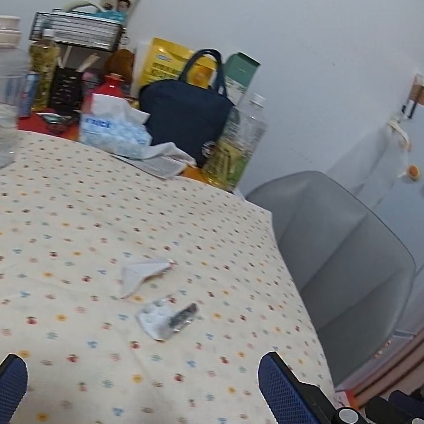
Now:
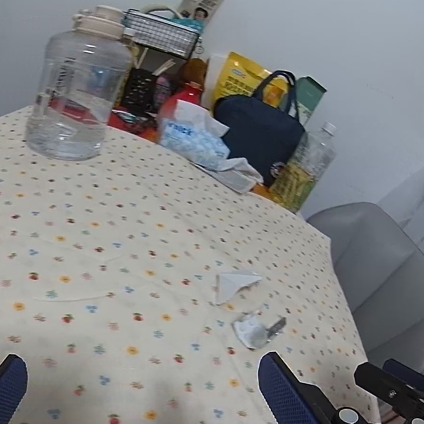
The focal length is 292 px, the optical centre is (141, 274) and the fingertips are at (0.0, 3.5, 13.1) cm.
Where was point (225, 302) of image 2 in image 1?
[130, 294]
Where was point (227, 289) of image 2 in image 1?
[131, 280]
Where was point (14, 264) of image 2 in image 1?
out of view
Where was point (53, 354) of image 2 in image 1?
out of view
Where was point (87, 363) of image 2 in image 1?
out of view
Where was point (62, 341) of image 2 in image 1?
out of view
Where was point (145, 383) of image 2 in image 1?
[36, 385]
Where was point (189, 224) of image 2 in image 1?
[99, 218]
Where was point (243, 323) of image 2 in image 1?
[150, 314]
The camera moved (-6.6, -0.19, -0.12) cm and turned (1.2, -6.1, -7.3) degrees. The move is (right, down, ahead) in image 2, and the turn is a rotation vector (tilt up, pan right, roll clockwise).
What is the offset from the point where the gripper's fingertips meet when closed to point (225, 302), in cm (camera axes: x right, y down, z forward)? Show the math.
Match in image 1: (130, 294)
Lens distortion: small
With the camera's turn undone = (130, 294) rotated by (-1.2, 6.1, 7.3) degrees = (158, 301)
Parallax in x = 158 - 225 = -67 px
Pixels from centre = 158 - 141 = 17 px
Depth = (focal length × move right - pixels from centre × move ahead) / parallax = (292 × (-6.6) - 17 × (-0.12)) / (-67) = (-1927.2 - (-2.04)) / (-67) = -1925.16 / (-67) = 28.7 cm
Right of the camera ≈ 8.6 cm
Down from the camera ≈ 2.8 cm
From the fingertips = (right, down, depth) - fingertips = (8.6, 2.8, 28.7) - (0.0, 3.5, 13.1) = (8.6, -0.7, 15.6) cm
Between the fingers? no
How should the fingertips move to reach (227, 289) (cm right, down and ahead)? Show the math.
Match in image 1: (131, 280)
Lens distortion: small
With the camera's turn undone = (131, 280) rotated by (-1.2, 6.1, 7.3) degrees = (161, 287)
Parallax in x = 161 - 227 = -66 px
Pixels from centre = 161 - 141 = 20 px
Depth = (focal length × move right - pixels from centre × move ahead) / parallax = (292 × (-6.6) - 20 × (-0.12)) / (-66) = (-1927.2 - (-2.4)) / (-66) = -1924.8 / (-66) = 29.2 cm
Right of the camera ≈ 8.9 cm
Down from the camera ≈ 1.5 cm
From the fingertips = (right, down, depth) - fingertips = (8.9, 1.5, 29.2) - (0.0, 3.5, 13.1) = (8.9, -2.0, 16.1) cm
Between the fingers? no
